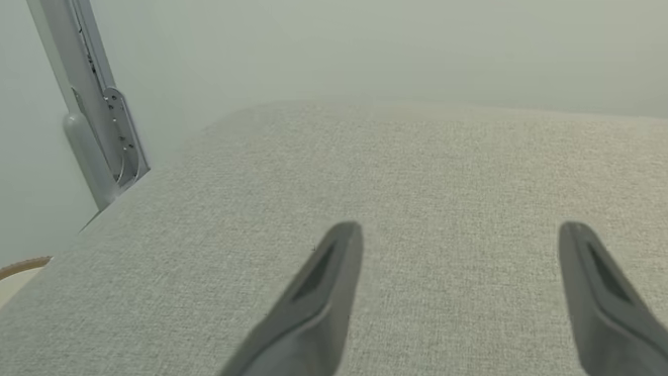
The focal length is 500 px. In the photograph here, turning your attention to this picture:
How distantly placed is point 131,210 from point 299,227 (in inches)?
5.41

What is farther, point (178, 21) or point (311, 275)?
point (178, 21)

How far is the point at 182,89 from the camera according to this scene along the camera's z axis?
3.048ft

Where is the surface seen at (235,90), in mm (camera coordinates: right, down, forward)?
(-160, -165, 901)

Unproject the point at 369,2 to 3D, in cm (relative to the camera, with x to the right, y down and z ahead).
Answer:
(5.5, -27.9, 75.8)

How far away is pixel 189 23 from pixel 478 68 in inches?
18.37

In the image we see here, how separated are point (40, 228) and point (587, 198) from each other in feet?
2.435

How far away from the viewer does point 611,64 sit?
0.692 meters

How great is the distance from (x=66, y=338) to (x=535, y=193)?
0.969 ft

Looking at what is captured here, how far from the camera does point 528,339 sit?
23.5cm

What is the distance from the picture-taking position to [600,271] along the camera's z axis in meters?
0.082

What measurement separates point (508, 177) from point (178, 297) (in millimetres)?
235

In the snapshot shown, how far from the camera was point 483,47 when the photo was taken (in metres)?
0.740

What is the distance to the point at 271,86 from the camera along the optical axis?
0.880m

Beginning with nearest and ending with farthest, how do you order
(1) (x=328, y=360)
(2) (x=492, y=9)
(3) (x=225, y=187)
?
(1) (x=328, y=360)
(3) (x=225, y=187)
(2) (x=492, y=9)

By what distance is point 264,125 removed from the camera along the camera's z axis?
502 millimetres

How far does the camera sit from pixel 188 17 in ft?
2.804

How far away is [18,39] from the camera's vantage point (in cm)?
73.7

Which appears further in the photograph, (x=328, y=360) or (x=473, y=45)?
(x=473, y=45)

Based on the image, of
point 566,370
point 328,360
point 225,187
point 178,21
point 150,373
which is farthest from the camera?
point 178,21

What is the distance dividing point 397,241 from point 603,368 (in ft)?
0.774

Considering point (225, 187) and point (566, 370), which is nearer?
point (566, 370)

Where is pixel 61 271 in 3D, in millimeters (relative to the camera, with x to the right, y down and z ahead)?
(-168, 53, 346)
